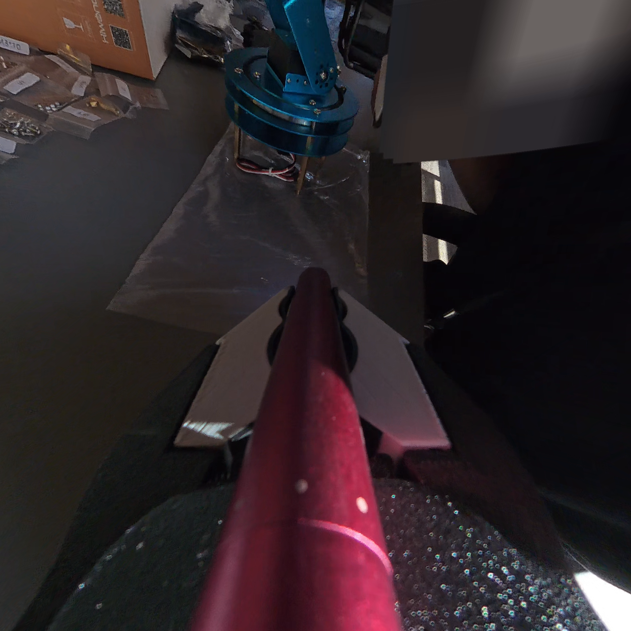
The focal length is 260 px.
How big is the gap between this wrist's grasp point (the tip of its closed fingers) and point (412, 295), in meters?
0.135

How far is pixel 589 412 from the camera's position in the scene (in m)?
0.201

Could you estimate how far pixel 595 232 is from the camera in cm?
21.2

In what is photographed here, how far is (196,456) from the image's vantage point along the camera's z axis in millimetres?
60

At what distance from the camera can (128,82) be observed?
0.290m

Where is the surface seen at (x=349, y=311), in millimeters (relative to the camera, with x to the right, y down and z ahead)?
(14, -2, 112)

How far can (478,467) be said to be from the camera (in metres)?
0.058

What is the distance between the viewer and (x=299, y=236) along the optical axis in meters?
0.247

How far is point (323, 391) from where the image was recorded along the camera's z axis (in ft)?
0.198

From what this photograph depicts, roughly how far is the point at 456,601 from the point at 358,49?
2.374 meters

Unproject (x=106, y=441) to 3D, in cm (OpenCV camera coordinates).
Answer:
(-10.7, 6.5, 13.6)

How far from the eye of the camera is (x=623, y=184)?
0.202m

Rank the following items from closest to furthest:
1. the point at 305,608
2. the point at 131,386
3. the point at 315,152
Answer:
the point at 305,608 → the point at 131,386 → the point at 315,152

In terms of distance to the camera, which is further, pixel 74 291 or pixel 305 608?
pixel 74 291

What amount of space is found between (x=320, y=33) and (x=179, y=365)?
9.92 inches

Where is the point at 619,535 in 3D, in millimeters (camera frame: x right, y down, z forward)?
(221, 160, 193)

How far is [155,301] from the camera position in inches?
7.07

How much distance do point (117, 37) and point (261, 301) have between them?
325mm

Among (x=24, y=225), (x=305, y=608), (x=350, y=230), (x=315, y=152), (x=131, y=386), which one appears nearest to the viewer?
(x=305, y=608)

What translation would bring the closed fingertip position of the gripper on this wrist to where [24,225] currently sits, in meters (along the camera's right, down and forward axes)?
(-0.198, -0.047, 0.028)

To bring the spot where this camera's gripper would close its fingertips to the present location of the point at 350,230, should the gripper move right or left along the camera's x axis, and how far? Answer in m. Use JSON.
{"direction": "right", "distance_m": 0.036}

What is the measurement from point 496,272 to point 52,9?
1.676 feet

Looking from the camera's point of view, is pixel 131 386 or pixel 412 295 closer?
pixel 131 386

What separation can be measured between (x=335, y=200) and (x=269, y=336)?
23.6cm

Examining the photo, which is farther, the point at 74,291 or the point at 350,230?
the point at 350,230

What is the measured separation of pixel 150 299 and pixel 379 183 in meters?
0.291

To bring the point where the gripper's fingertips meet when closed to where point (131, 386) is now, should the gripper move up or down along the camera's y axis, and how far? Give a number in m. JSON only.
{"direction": "down", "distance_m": 0.055}
